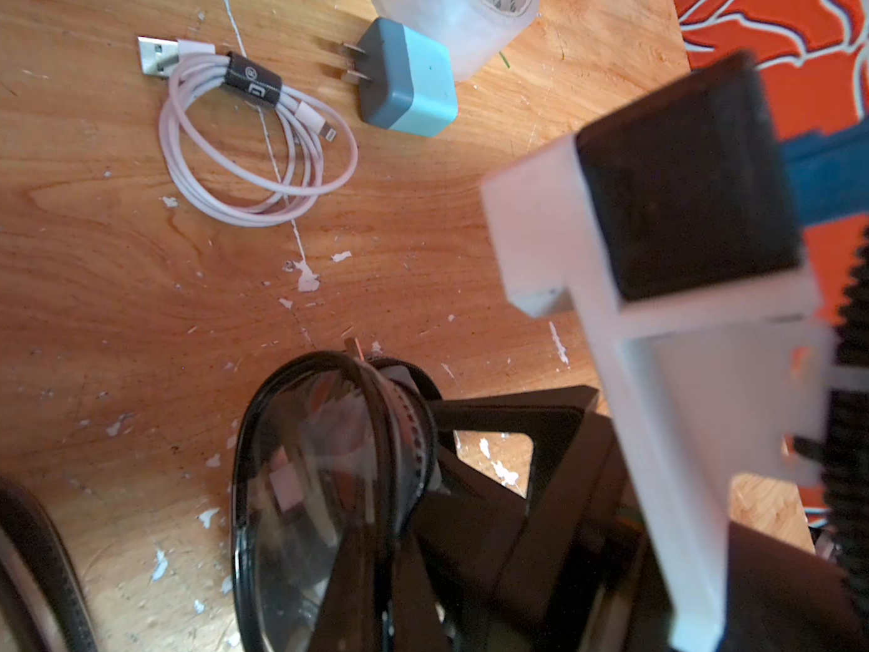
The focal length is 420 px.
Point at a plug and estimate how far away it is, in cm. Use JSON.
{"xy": [400, 73], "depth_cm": 19.6}
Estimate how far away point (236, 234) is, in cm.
16.5
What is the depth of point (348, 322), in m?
0.186
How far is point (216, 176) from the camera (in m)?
0.165
